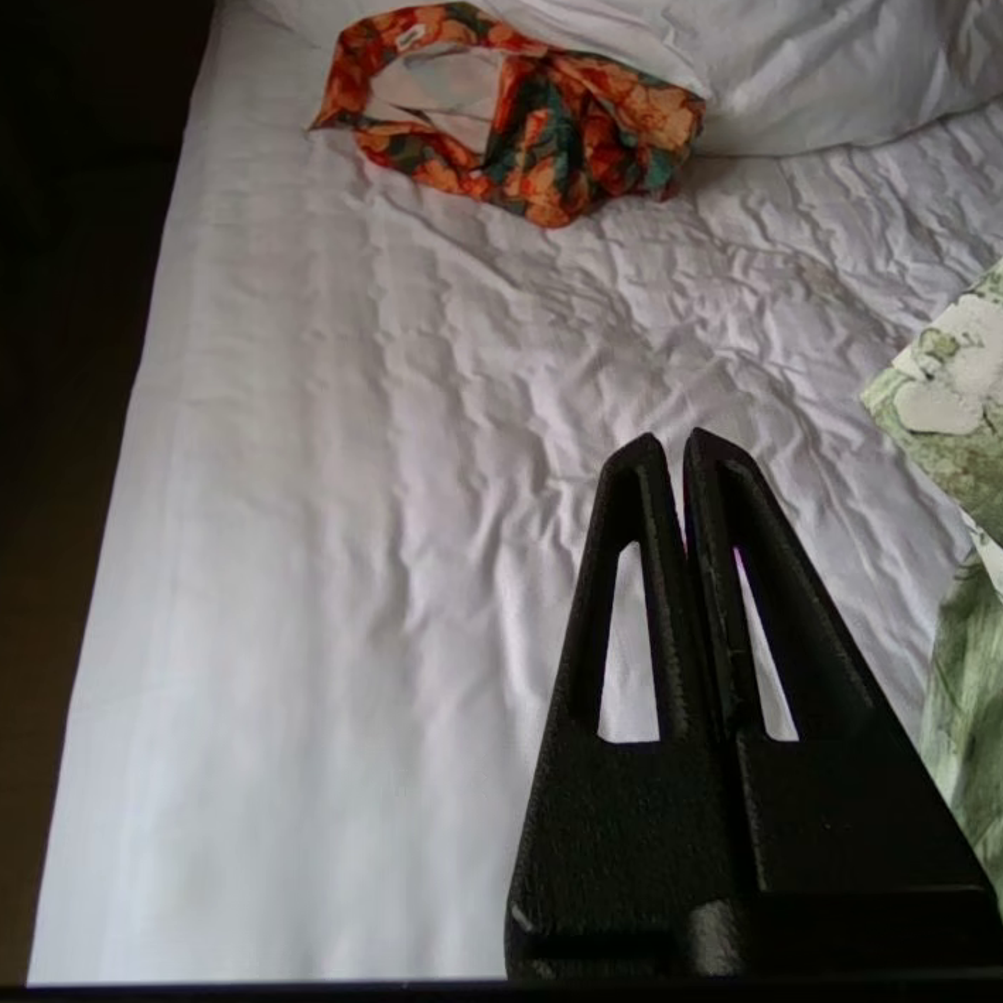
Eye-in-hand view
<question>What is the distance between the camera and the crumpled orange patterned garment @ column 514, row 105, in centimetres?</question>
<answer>It's roughly 97.9 cm from the lens.</answer>
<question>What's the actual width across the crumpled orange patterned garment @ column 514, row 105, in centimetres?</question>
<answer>The crumpled orange patterned garment @ column 514, row 105: about 18.9 cm.</answer>
